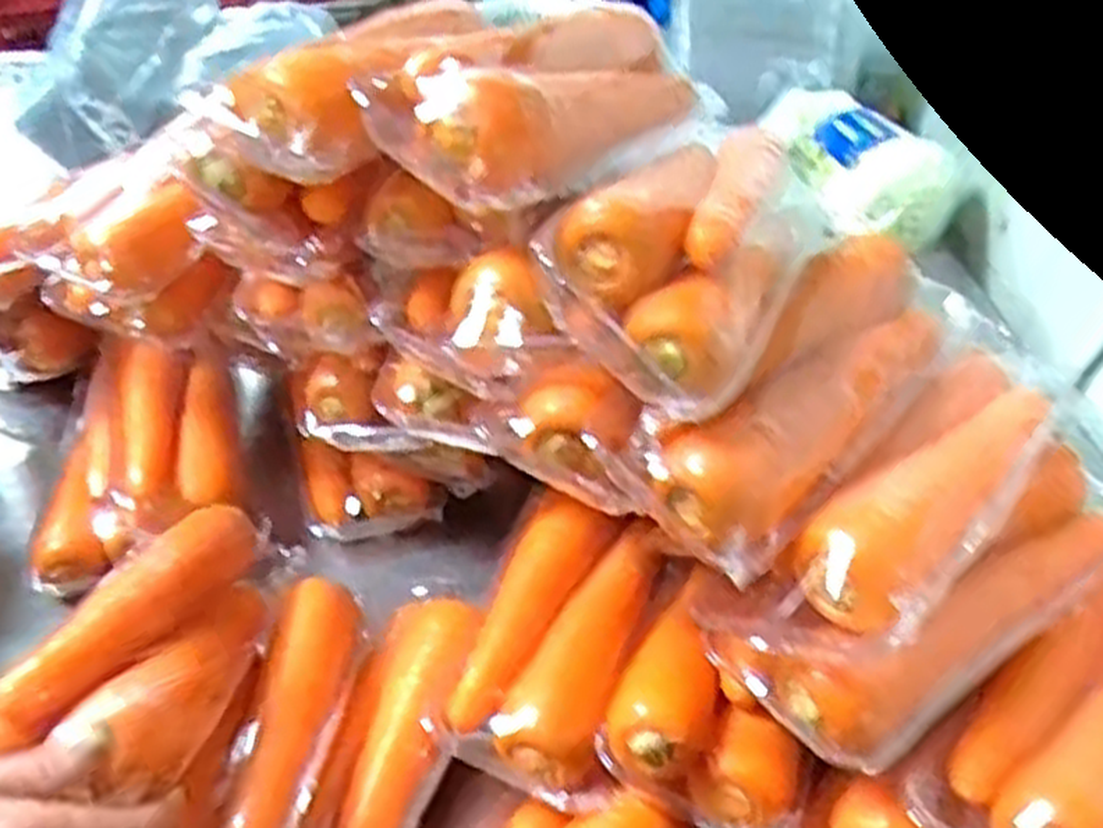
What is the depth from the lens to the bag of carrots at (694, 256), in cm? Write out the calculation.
Edges: (566, 332), (808, 189)
True size across the view ≈ 12.4 cm
Size in pixels = √((808 - 566)² + (332 - 189)²) = 281 px
Focal length ≈ 1070 px
Depth = focal length · true size / size in pixels = 1070 · 12.4 / 281 = 47.2 cm
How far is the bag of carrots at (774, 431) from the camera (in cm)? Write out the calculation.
Edges: (915, 270), (675, 546)
True size across the view ≈ 16.4 cm
Size in pixels = √((915 - 675)² + (546 - 270)²) = 366 px
Depth = focal length · true size / size in pixels = 1070 · 16.4 / 366 = 47.9 cm
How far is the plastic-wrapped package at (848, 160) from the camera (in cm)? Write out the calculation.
Edges: (760, 118), (948, 223)
True size across the view ≈ 19.2 cm
Size in pixels = √((948 - 760)² + (223 - 118)²) = 215 px
Depth = focal length · true size / size in pixels = 1070 · 19.2 / 215 = 95.6 cm
